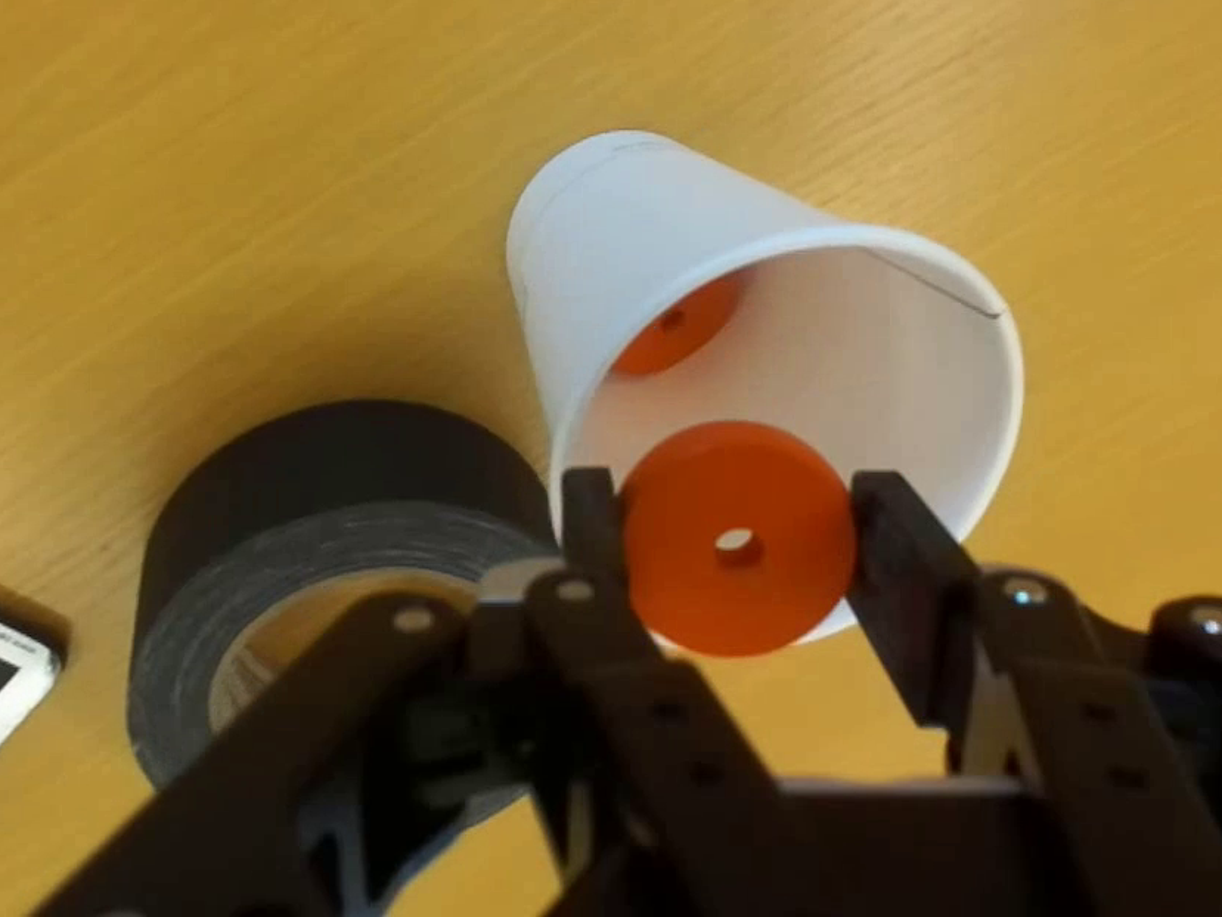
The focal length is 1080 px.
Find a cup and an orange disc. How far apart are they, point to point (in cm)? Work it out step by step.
Cup: pixel (650, 291), depth ≈ 17.2 cm
Orange disc: pixel (735, 498), depth ≈ 16.4 cm
Difference across the image ≈ 3.4 cm
Depth difference = 17.2 − 16.4 = 0.8 cm
Straight-line distance = √(difference across the image² + depth difference²) = √(3.4² + 0.8²) = 3.5 cm
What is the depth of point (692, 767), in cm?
9.0
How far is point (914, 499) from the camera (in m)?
0.15
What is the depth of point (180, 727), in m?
0.26
